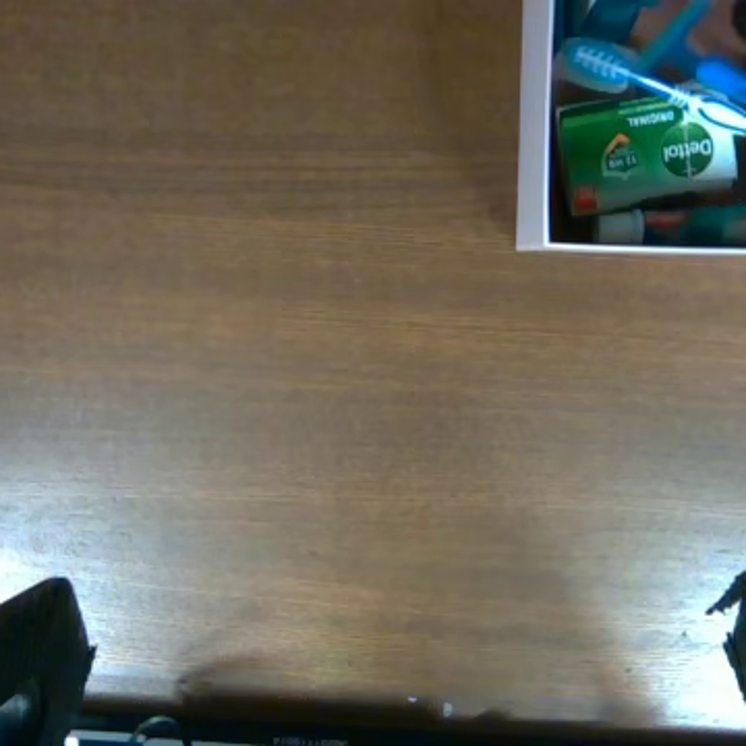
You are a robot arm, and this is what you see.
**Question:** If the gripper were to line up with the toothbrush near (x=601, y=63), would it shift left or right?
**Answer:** right

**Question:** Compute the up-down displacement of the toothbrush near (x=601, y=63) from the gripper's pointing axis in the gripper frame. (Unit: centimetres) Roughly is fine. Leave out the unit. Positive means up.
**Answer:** 6

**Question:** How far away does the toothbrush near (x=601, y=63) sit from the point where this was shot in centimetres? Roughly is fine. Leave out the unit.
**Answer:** 34

